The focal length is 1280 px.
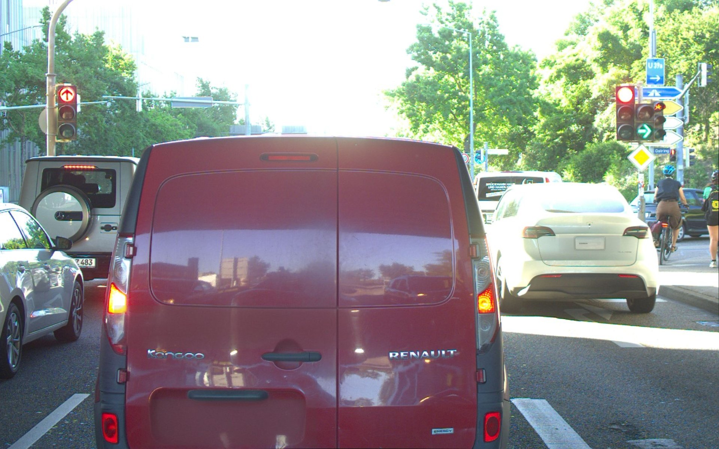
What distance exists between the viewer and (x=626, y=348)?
41.6 feet

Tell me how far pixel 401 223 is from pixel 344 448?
92cm

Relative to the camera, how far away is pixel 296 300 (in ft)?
16.7

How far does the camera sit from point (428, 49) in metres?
73.8

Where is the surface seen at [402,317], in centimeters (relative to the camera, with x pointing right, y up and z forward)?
(18, -38, 510)

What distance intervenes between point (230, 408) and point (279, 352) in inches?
11.5

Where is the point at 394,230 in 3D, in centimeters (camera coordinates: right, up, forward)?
(15, -4, 515)

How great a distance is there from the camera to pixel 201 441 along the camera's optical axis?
16.6 feet

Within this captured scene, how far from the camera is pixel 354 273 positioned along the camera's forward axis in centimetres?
512

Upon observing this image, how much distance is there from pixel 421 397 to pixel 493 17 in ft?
231

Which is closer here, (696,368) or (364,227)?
(364,227)

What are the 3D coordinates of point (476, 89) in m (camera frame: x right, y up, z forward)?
(7.01, 7.63, 75.29)

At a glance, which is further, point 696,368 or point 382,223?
point 696,368

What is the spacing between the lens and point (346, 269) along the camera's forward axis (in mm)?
5085

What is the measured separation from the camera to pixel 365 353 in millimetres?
5075

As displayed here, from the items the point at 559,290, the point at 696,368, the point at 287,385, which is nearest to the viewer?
the point at 287,385

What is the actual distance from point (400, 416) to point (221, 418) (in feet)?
2.32

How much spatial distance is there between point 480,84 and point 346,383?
7089cm

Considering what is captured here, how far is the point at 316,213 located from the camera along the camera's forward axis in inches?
201

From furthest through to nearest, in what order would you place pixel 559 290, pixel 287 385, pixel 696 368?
pixel 559 290, pixel 696 368, pixel 287 385

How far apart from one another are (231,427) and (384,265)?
88 centimetres

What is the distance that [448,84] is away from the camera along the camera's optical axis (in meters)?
73.0
